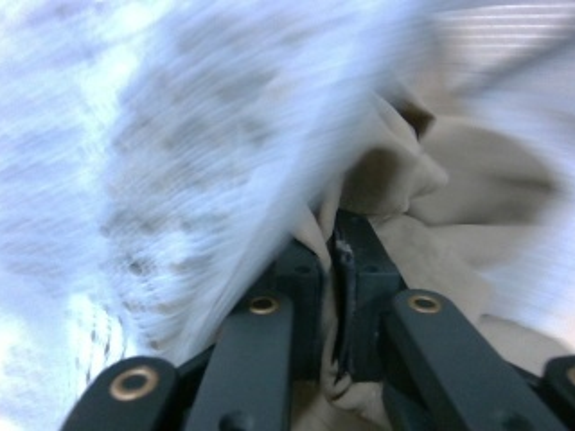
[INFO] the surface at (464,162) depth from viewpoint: 6.2 inches
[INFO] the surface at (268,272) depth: 3.3 inches
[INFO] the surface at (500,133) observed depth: 6.1 inches
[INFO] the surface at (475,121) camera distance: 6.2 inches
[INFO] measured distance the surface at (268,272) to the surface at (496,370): 1.8 inches
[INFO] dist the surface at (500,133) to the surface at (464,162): 0.7 inches
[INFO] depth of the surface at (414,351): 2.4 inches
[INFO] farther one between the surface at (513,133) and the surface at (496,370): The surface at (513,133)
